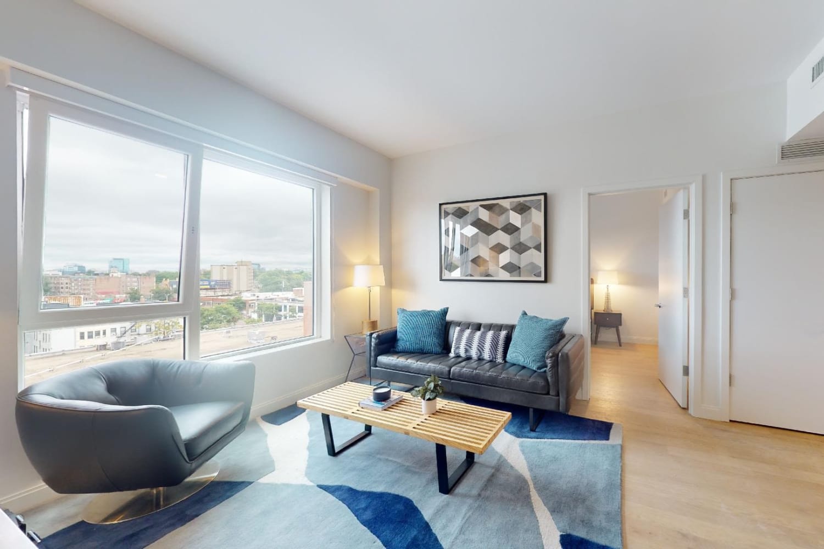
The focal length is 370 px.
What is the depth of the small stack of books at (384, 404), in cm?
244.5
